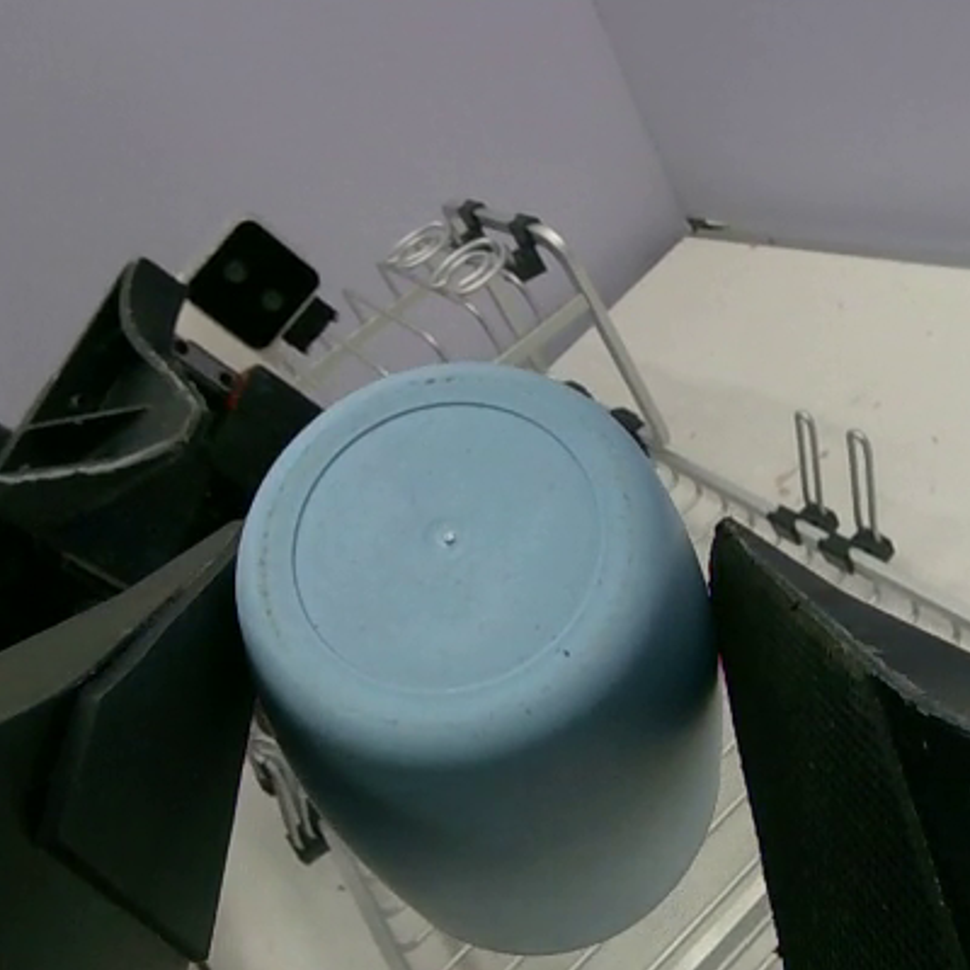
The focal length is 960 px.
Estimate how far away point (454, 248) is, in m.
0.58
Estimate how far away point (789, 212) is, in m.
0.87
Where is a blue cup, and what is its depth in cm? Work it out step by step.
Location: (478, 622)
Edge pixels: (291, 760), (694, 558)
Size in the image = sqrt((694 - 291)**2 + (760 - 558)**2) = 451 px
Actual size ~ 5.3 cm
Depth = focal length * actual size / size in the image = 960 * 5.3 / 451 = 11.3 cm
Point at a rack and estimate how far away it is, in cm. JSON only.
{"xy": [461, 292], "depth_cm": 51.1}
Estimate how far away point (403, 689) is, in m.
0.10
